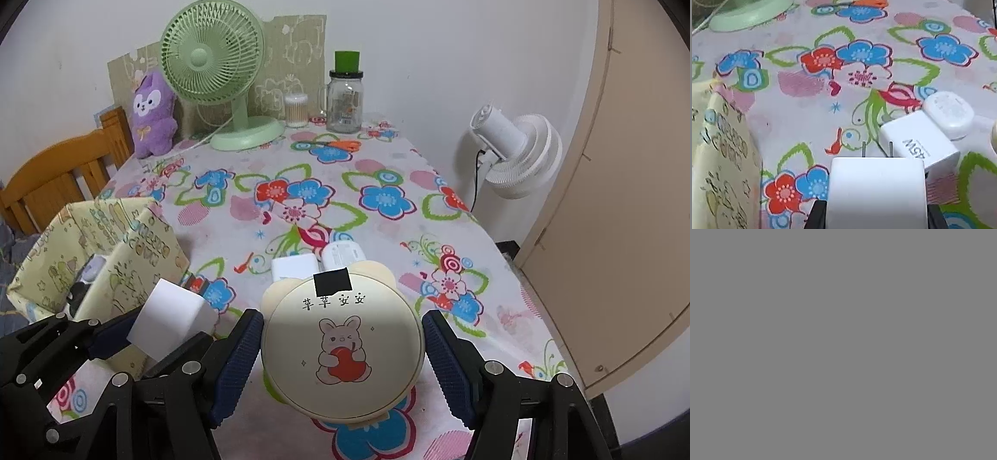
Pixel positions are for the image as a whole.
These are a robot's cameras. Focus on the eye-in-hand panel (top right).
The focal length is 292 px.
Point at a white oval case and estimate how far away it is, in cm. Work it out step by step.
Pixel: (949, 113)
Endpoints: (933, 93), (969, 132)
Span in pixels = sqrt((969 - 933)^2 + (132 - 93)^2) = 53 px
Real span: about 5.1 cm
Distance from the camera = focal length * real span / span in pixels = 292 * 5.1 / 53 = 28.1 cm
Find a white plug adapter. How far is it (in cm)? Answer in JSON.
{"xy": [877, 220], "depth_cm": 10.0}
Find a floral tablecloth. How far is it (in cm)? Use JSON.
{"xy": [871, 59], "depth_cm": 36.0}
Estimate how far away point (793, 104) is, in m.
0.304
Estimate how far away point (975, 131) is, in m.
0.273
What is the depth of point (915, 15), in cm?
44.9
